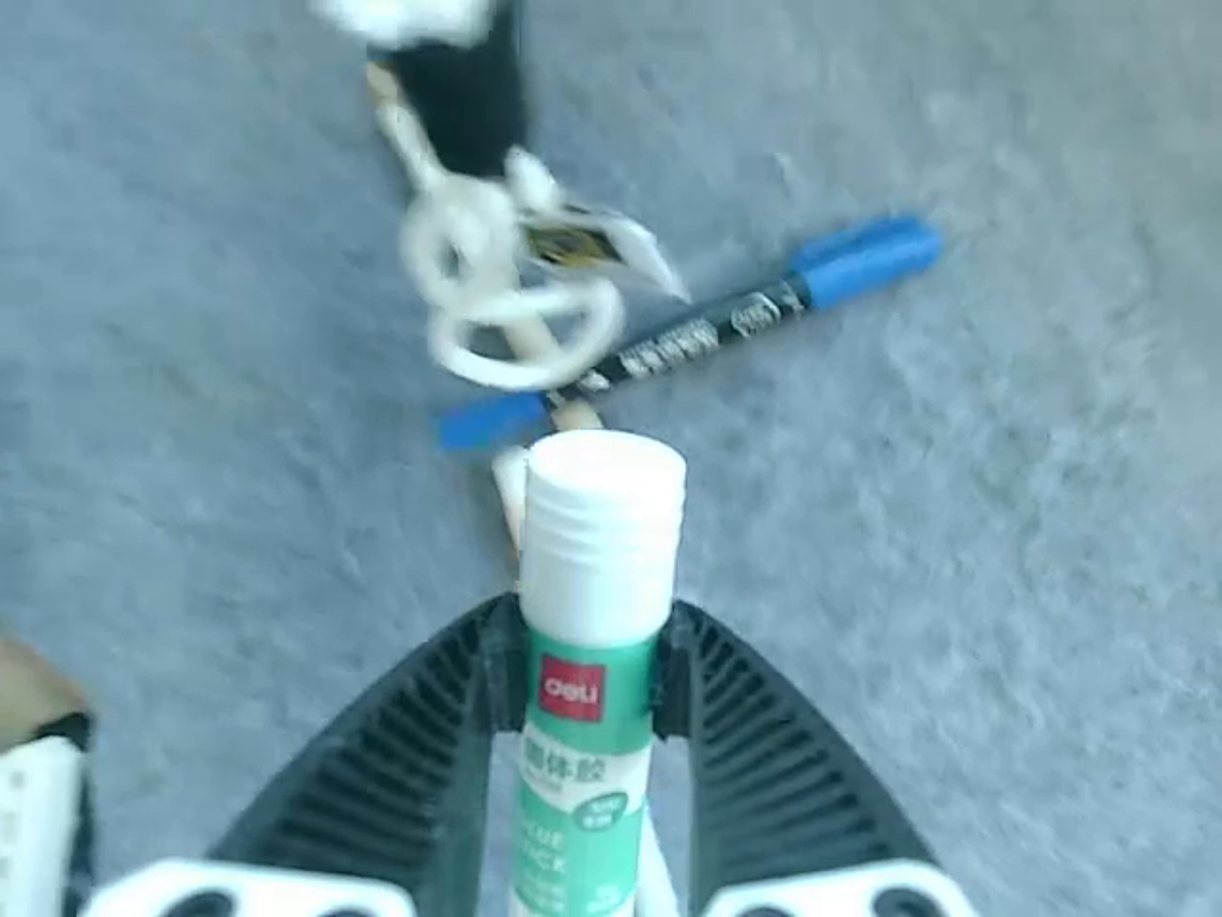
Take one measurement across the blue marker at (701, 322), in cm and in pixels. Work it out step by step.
Physical span ≈ 14.4 cm
Edges: (440, 428), (934, 228)
Span in the image = √((934 - 440)² + (428 - 228)²) = 533 px
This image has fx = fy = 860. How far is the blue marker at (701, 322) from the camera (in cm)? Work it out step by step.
Distance = focal length · physical span / span in the image = 860 · 14.4 / 533 = 23.2 cm
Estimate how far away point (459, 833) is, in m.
0.088
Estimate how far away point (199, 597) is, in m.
0.234
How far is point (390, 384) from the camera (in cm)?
23.9
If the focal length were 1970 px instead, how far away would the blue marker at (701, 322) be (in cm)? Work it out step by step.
Distance = focal length · physical span / span in the image = 1970 · 14.4 / 533 = 53.2 cm
